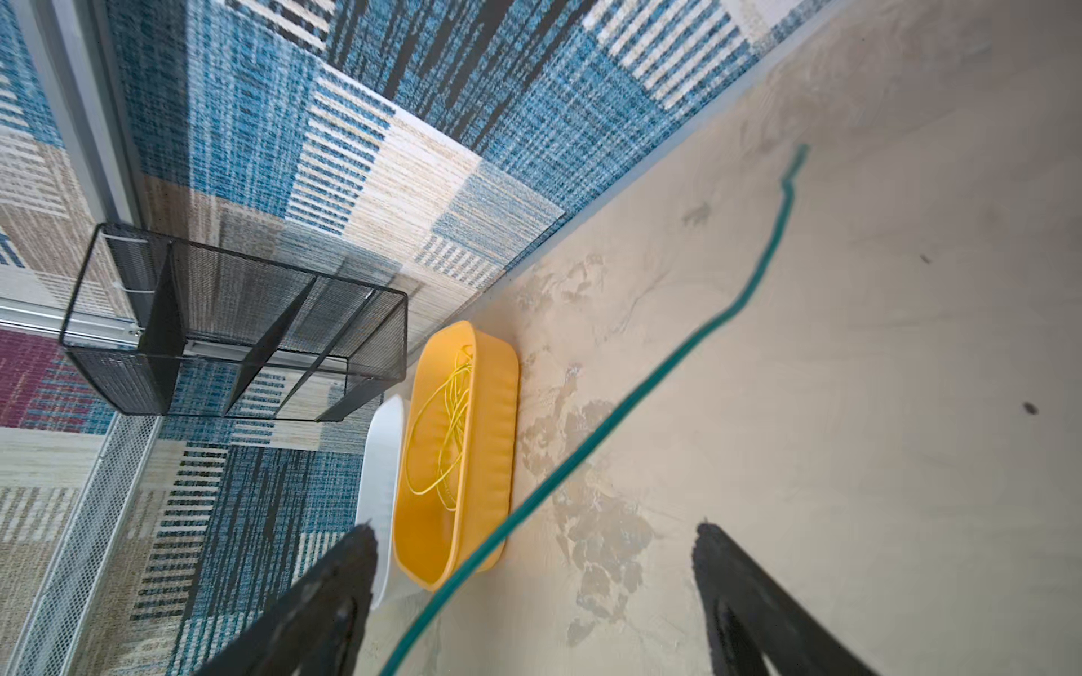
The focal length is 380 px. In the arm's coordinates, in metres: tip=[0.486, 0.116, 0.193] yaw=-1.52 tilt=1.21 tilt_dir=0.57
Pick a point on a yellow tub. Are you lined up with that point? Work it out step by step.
Yellow tub: pixel (437, 536)
Spot straight below the gripper: (808, 543)
Gap right in the image ~ -0.385 m
Gap up in the image ~ 0.009 m
Image right, in the arm's axes = (cos(yaw), sin(yaw)) = (cos(-1.52), sin(-1.52)) = (0.051, -0.999)
Image up, in the arm's axes = (-sin(yaw), cos(yaw)) = (0.999, 0.051)
Move = gap right * image right + gap up * image up = -0.385 * (0.051, -0.999) + 0.009 * (0.999, 0.051) = (-0.011, 0.385) m
New position = tip + move = (0.486, 0.116) + (-0.011, 0.385) = (0.475, 0.501) m
Distance to move = sqrt((-0.011)**2 + 0.385**2) = 0.385 m
Lined up (within 0.02 m)? 0.385 >= 0.02, so no
